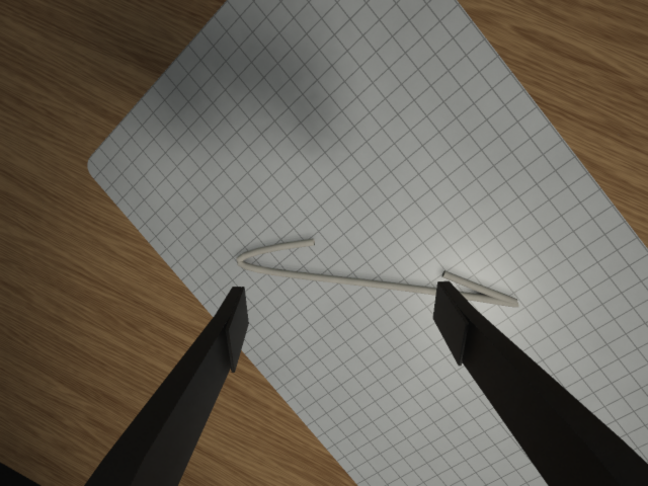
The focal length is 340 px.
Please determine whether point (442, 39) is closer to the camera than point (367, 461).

Yes

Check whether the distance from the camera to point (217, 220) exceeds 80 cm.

No

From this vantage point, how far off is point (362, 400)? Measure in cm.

Roughly 36.1 cm

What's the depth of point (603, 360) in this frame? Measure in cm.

Roughly 31.4 cm

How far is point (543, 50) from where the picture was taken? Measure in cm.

Roughly 27.5 cm

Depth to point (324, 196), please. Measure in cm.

Roughly 32.5 cm

